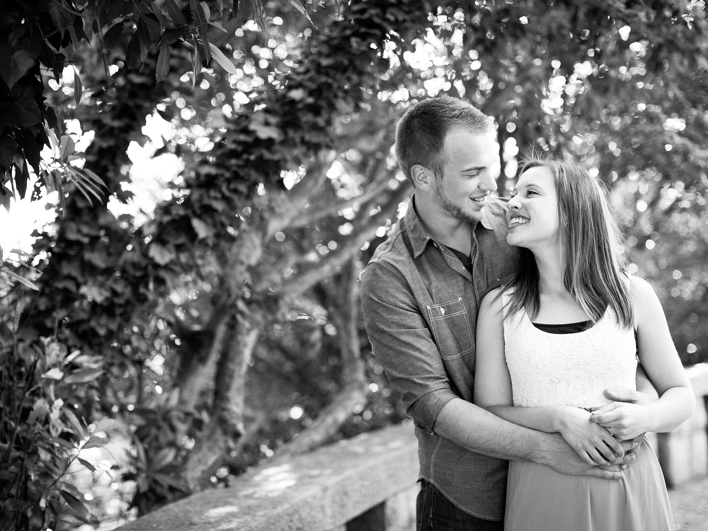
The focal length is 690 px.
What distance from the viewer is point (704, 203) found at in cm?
618

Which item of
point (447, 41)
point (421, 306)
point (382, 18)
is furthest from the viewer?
point (447, 41)

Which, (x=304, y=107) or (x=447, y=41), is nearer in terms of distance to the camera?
(x=304, y=107)

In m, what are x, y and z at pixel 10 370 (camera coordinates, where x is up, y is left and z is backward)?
(-0.43, 1.41, -2.77)

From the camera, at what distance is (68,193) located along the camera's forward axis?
11.1 feet

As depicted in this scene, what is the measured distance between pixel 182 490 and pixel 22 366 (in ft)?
4.04

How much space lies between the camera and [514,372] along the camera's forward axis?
2.07 meters

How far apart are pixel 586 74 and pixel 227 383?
126 inches

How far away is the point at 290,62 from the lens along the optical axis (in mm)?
4219

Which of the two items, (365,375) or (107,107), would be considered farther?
(365,375)

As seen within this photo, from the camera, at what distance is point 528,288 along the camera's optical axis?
2163 mm

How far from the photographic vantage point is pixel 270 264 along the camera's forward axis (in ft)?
16.9

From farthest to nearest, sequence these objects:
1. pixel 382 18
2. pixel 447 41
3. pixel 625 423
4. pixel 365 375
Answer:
pixel 365 375
pixel 447 41
pixel 382 18
pixel 625 423

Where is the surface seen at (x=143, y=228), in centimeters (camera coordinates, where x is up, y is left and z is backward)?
(19, 110, -355)

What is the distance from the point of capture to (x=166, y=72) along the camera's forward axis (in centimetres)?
192

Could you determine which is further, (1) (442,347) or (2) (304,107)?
(2) (304,107)

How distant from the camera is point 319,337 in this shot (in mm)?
6070

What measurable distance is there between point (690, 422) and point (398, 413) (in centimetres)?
270

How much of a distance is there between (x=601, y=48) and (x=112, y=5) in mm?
2954

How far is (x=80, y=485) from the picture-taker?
5105 mm

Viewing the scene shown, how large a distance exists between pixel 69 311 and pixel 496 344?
2.19 m

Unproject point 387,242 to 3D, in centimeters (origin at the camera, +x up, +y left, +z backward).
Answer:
(8, -12, -242)

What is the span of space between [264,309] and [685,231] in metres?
6.26
